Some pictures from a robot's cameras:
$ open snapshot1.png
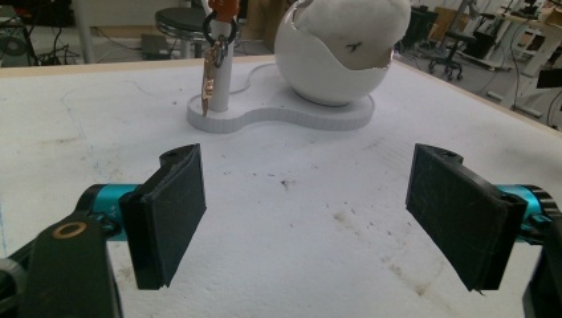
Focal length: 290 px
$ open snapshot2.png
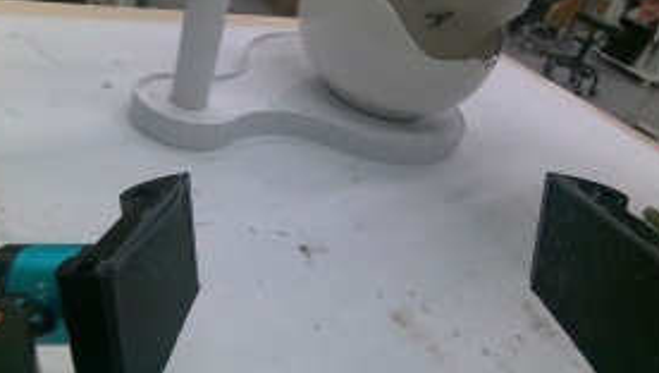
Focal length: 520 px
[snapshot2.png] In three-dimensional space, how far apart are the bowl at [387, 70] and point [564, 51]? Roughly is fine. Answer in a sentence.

Between the bowl at [387, 70] and point [564, 51], the distance is 3.66 m.

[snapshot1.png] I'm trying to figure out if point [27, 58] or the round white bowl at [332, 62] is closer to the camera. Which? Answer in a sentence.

Of point [27, 58] and the round white bowl at [332, 62], the lower depth value goes to the round white bowl at [332, 62].

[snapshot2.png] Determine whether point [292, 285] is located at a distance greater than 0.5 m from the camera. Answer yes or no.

no

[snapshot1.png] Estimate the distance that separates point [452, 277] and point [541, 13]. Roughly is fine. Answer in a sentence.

The Euclidean distance from point [452, 277] to point [541, 13] measures 3.57 m.

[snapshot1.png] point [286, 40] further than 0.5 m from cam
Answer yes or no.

no

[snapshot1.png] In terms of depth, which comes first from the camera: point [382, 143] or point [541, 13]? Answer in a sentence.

Looking at point [382, 143] and point [541, 13], the camera sits closer to point [382, 143].

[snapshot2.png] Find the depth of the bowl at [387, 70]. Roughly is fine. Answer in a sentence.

Relative to the camera, the bowl at [387, 70] sits at a depth of 0.31 m.

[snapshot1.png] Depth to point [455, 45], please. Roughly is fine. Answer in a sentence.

In camera coordinates, point [455, 45] has a depth of 3.02 m.

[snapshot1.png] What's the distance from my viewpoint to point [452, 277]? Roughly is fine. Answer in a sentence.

The z-distance from the camera to point [452, 277] is 0.19 m.

